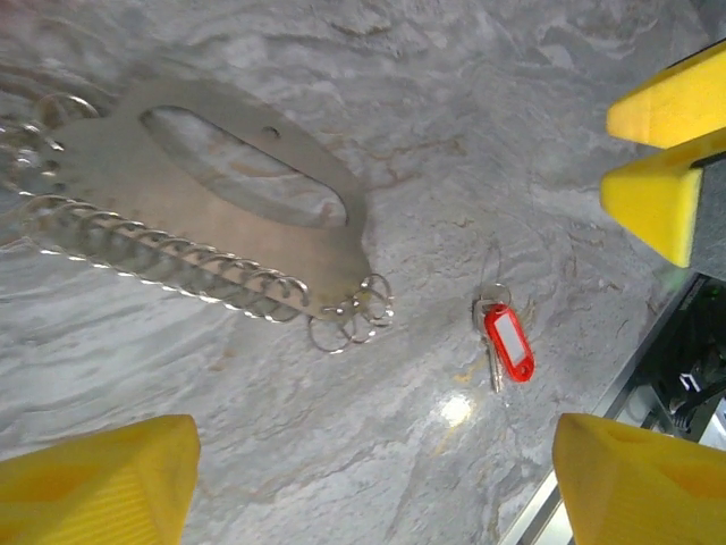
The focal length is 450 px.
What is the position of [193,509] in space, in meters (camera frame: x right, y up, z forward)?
(-0.071, -0.096, 0.179)

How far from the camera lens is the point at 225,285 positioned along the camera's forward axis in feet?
0.651

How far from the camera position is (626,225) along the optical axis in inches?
6.29

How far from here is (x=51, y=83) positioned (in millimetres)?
181

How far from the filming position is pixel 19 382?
0.529 feet

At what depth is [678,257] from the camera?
0.146m

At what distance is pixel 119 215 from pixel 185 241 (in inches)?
1.09

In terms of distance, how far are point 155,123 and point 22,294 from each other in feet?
0.290

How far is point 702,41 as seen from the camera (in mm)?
429

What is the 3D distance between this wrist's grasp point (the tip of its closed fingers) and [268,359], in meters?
0.118

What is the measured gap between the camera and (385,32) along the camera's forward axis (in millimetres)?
261

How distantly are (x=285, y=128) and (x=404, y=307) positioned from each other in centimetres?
11.0

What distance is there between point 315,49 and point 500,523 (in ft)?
0.907

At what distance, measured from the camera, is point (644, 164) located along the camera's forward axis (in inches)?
6.02

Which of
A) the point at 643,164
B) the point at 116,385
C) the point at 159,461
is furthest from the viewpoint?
the point at 116,385

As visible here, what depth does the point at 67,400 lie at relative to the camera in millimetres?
167

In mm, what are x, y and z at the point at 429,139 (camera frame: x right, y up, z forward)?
(36, 79, 262)

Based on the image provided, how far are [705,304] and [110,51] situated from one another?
0.417m

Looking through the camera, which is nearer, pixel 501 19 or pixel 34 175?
pixel 34 175

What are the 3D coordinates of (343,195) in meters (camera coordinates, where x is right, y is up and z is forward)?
(-0.013, 0.040, 0.231)

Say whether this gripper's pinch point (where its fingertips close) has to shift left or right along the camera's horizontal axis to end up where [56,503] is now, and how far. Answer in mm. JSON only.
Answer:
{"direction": "left", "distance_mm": 45}

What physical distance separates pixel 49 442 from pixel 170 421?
116 mm

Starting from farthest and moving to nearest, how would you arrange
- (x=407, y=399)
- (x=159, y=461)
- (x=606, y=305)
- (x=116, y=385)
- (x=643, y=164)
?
(x=606, y=305), (x=407, y=399), (x=116, y=385), (x=643, y=164), (x=159, y=461)

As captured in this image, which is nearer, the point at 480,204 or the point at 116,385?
the point at 116,385

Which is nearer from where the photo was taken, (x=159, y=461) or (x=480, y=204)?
(x=159, y=461)

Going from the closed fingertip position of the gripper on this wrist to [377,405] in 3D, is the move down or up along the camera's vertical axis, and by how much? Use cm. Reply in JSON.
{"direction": "down", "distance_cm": 3.1}

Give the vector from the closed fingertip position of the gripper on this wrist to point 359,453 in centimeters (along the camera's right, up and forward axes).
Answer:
(-0.6, -5.1, 12.0)
